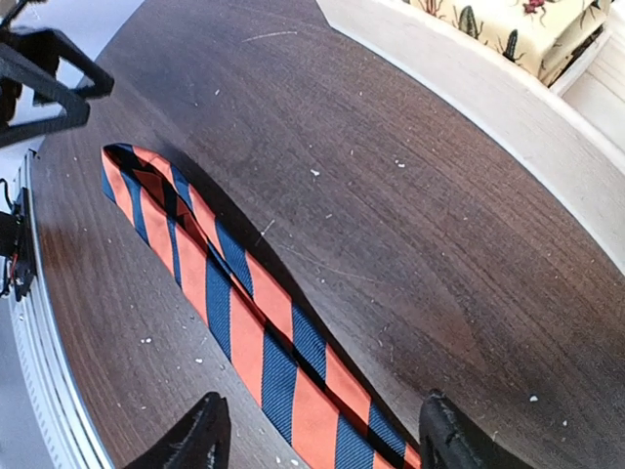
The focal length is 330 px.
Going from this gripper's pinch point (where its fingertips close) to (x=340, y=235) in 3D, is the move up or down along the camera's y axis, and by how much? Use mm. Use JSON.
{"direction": "up", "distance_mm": 53}

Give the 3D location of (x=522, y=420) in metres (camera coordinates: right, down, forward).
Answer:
(0.091, 0.084, 0.111)

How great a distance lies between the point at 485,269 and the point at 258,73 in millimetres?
200

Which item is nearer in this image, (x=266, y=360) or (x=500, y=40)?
(x=500, y=40)

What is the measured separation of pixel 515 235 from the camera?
5.26 inches

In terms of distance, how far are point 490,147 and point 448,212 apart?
0.137 ft

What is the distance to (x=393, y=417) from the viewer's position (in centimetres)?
13.5

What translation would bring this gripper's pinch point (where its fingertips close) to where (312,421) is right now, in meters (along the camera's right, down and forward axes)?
(-0.004, 0.035, 0.048)

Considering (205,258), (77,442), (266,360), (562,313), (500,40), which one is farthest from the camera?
(77,442)

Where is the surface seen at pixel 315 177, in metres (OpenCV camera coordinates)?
(-0.001, -0.030, 0.182)

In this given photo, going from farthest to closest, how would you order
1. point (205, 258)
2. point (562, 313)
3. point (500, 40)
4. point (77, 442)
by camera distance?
point (77, 442)
point (205, 258)
point (562, 313)
point (500, 40)

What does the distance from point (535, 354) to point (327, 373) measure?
97 mm

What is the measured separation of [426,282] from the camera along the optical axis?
0.477 feet

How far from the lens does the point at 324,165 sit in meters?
0.18

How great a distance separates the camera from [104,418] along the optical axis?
208 mm

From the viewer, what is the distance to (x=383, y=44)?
0.17 m

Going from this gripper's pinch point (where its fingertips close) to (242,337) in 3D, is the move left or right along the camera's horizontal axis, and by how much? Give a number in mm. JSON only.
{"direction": "left", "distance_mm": 41}

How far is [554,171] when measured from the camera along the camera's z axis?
0.381 ft

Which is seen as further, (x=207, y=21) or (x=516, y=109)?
(x=207, y=21)

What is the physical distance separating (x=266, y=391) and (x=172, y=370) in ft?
0.26

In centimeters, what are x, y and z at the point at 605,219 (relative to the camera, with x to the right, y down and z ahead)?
(11.8, -0.5, 9.9)

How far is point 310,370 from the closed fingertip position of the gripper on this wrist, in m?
0.06

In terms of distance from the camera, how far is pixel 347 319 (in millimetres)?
156

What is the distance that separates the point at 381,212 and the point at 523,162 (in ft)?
0.25

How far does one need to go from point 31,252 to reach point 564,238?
53.3 centimetres

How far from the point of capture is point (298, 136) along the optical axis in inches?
7.62

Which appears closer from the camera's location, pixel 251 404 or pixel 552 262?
pixel 552 262
